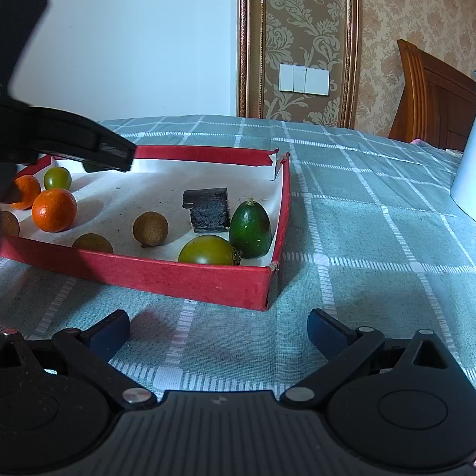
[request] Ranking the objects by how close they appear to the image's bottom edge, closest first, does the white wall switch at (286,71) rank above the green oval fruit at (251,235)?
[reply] No
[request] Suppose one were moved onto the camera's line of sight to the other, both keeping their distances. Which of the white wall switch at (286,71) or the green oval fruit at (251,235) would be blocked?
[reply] The white wall switch
